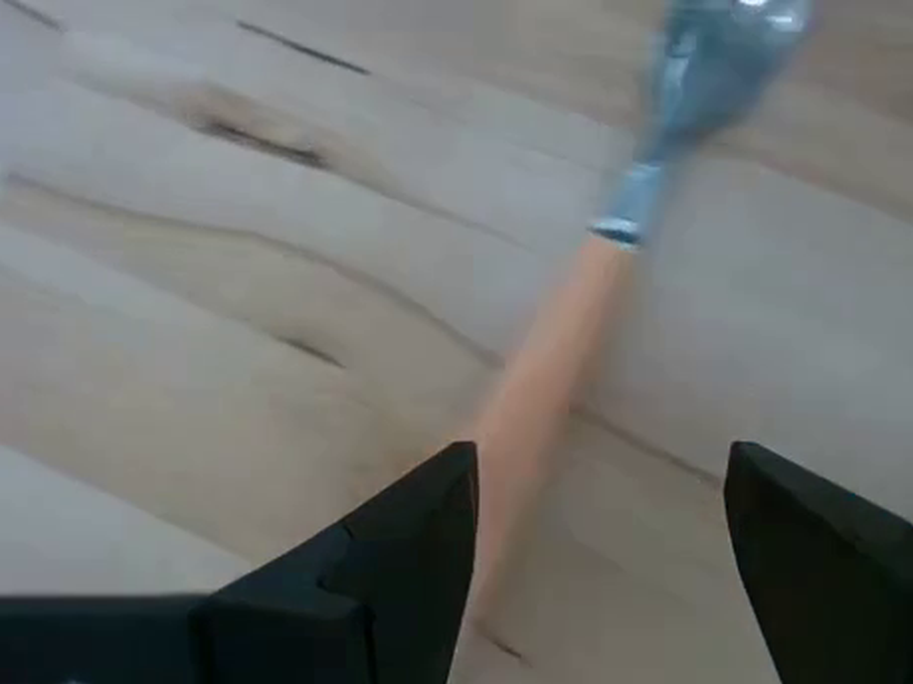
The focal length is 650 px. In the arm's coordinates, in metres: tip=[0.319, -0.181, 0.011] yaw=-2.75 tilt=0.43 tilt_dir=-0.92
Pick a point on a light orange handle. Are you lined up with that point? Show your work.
Light orange handle: pixel (557, 339)
Spot straight below the gripper: (609, 463)
Offset right in the image ≈ -0.010 m
Offset up in the image ≈ 0.025 m
Image right, in the arm's axes = (cos(yaw), sin(yaw)) = (cos(-2.75), sin(-2.75)) = (-0.924, -0.382)
Image up, in the arm's axes = (-sin(yaw), cos(yaw)) = (0.382, -0.924)
Move = offset right * image right + offset up * image up = -0.010 * (-0.924, -0.382) + 0.025 * (0.382, -0.924) = (0.019, -0.019) m
Goal = tip + move = (0.319, -0.181) + (0.019, -0.019) = (0.338, -0.200) m
Length of the move = sqrt(0.019^2 + (-0.019)^2) = 0.027 m
Lined up (within 0.02 m)? 0.027 >= 0.02, so no
